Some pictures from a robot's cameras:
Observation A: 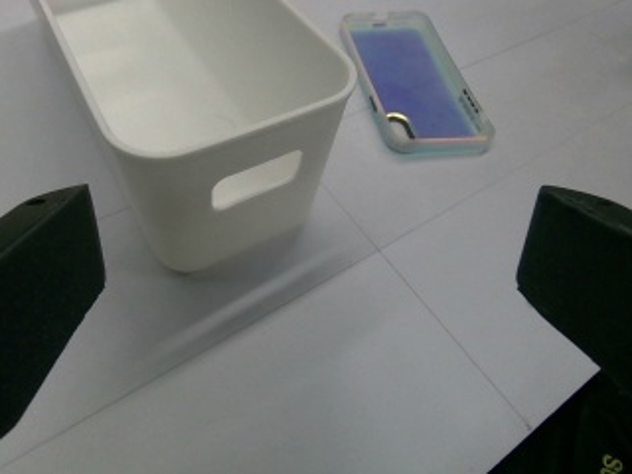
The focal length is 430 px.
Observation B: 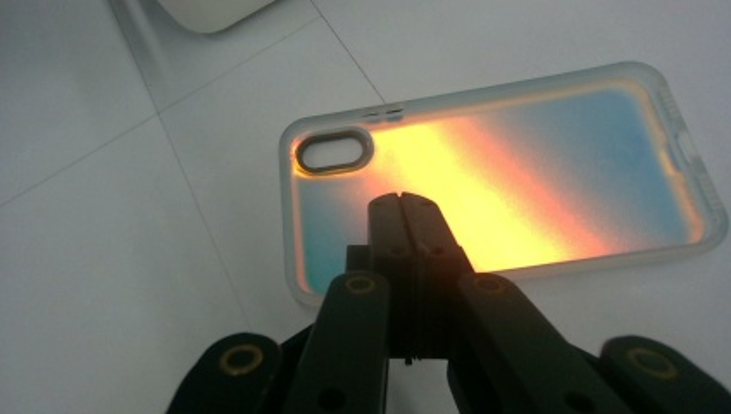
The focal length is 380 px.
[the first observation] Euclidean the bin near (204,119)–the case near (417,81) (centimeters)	16
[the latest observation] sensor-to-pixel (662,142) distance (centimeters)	14
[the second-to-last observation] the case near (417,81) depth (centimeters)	32
